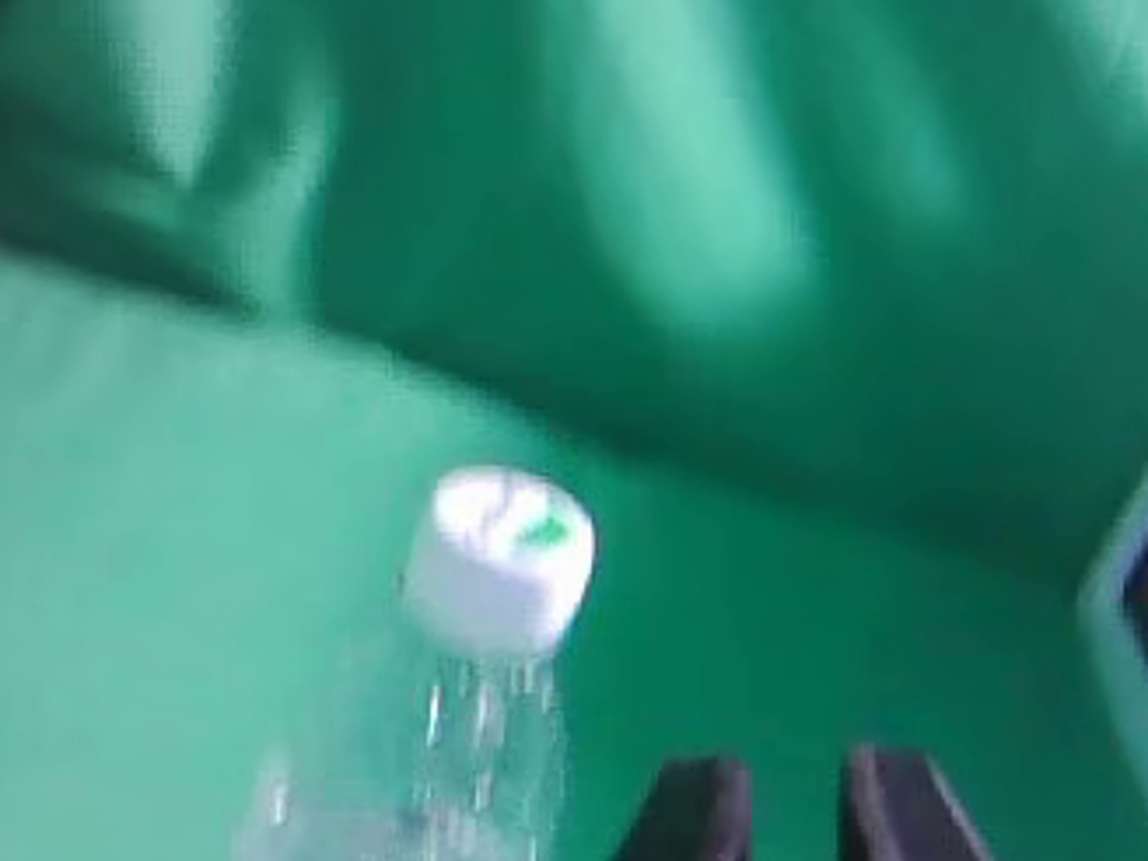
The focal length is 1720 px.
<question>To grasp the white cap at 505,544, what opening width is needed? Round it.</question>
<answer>3 cm</answer>
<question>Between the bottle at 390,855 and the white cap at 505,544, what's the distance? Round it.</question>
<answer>7 cm</answer>
